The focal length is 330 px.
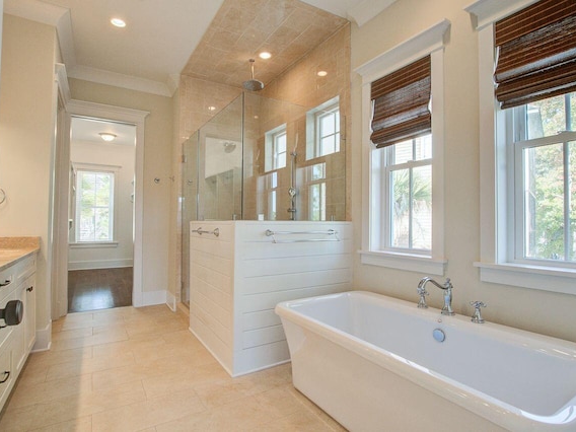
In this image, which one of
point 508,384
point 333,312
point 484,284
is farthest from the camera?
point 333,312

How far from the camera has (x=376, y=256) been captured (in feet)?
8.73

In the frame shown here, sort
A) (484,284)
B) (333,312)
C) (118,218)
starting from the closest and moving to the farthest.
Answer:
(484,284), (333,312), (118,218)

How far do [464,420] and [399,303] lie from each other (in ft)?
3.69

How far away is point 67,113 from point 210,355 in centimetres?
328

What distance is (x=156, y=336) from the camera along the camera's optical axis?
3.21m

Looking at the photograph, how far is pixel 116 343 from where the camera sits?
9.88ft

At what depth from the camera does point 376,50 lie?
2.70 m

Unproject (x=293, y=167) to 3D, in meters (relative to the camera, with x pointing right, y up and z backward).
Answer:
(0.06, 0.48, -3.30)

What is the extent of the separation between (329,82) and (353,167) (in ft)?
3.17

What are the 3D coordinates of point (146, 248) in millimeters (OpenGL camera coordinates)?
(-1864, -435, -4346)

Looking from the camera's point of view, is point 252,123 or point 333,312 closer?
point 333,312

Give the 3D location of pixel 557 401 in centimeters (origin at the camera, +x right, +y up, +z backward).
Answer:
(116, -80, -143)

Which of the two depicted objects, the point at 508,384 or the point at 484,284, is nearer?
the point at 508,384

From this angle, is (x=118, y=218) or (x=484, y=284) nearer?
(x=484, y=284)

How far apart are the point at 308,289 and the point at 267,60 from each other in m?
2.63

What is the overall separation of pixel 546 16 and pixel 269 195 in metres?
2.30

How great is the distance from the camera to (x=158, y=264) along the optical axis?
4.42m

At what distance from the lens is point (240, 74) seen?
4.12m

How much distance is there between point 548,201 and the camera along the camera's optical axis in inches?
70.8

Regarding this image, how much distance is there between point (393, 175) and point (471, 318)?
4.07ft

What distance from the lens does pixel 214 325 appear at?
8.98 feet

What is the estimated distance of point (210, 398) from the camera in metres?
2.09
